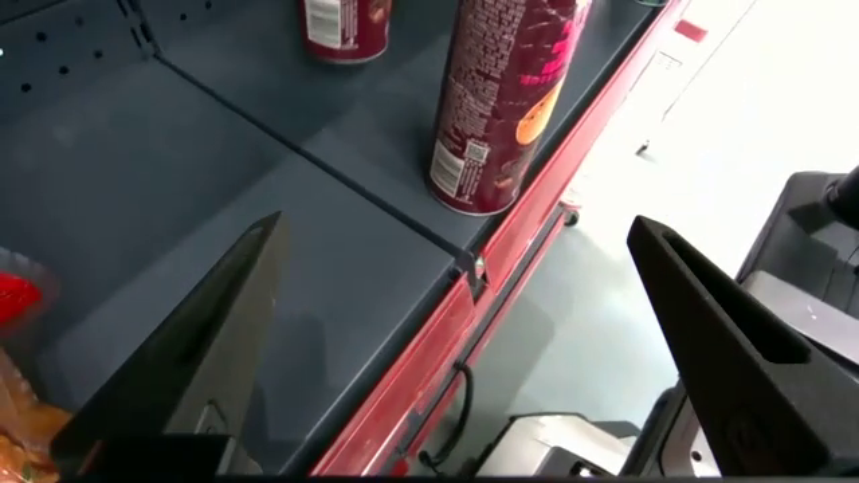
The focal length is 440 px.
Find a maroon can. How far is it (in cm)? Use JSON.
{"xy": [517, 34], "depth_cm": 19.2}
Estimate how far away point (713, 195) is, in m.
1.60
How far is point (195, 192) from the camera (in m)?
0.28
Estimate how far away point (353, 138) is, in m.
0.32
